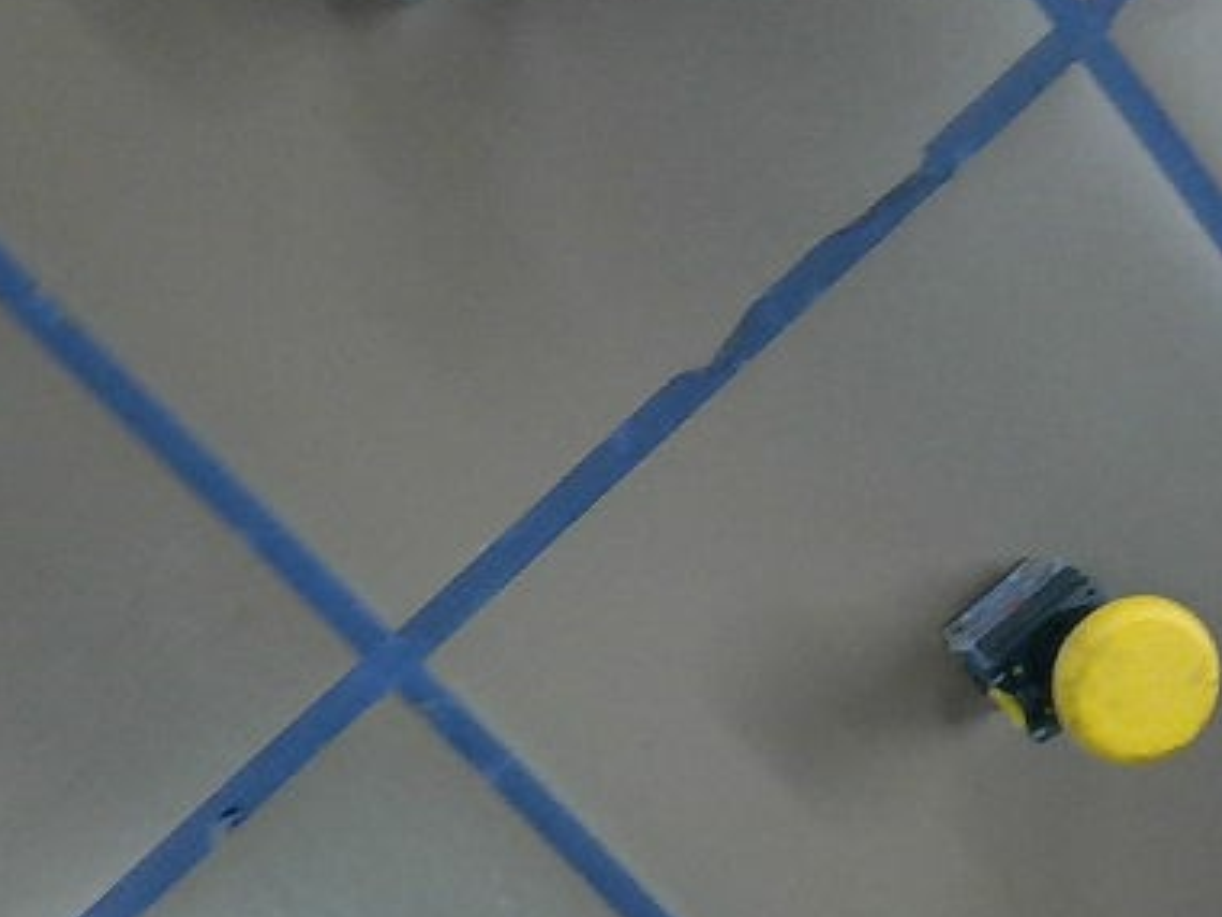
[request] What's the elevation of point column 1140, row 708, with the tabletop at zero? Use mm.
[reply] 65
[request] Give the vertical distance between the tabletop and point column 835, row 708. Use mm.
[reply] 0
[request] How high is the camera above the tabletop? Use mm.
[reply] 370
